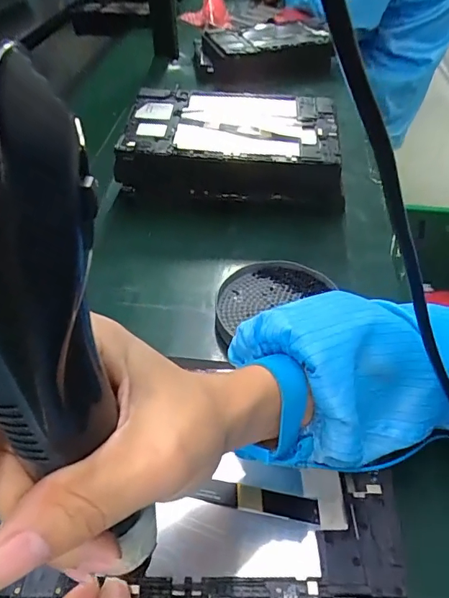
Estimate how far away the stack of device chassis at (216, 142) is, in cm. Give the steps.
Edges: (117, 140), (342, 159)
Physical size ≈ 26.8 cm
Size in pixels = √((342 - 117)² + (159 - 140)²) = 226 px
Focal length ≈ 450 px
Distance = focal length × physical size / size in pixels = 450 × 26.8 / 226 = 53.4 cm
